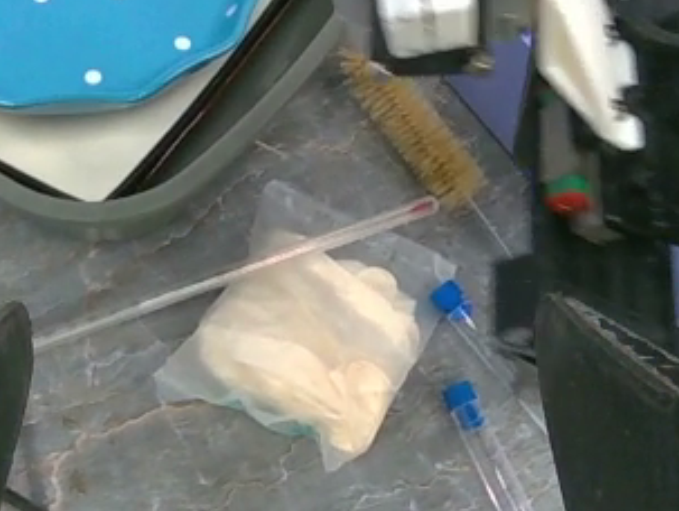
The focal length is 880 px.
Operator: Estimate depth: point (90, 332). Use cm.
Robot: around 37.4 centimetres
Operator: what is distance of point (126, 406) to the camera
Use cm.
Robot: around 36.4 centimetres
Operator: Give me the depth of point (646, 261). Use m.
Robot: around 0.214 metres
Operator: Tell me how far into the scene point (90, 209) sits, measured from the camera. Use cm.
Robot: around 32.7 centimetres
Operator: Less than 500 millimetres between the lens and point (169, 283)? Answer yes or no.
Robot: yes
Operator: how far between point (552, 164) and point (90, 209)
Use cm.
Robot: around 19.4 centimetres
